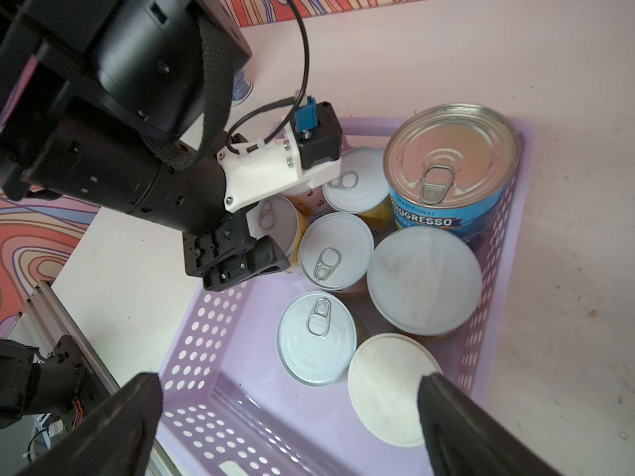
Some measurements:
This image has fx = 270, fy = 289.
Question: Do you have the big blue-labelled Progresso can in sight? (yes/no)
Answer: yes

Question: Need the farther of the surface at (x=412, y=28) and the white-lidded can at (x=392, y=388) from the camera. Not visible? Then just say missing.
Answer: surface at (x=412, y=28)

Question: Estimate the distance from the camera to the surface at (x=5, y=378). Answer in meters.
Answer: 0.300

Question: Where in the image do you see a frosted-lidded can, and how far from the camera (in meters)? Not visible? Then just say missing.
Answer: (x=425, y=280), 0.203 metres

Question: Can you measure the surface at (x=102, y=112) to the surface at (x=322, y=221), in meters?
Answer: 0.198

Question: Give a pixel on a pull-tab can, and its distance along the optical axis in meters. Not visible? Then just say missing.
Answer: (x=315, y=337), 0.242 metres

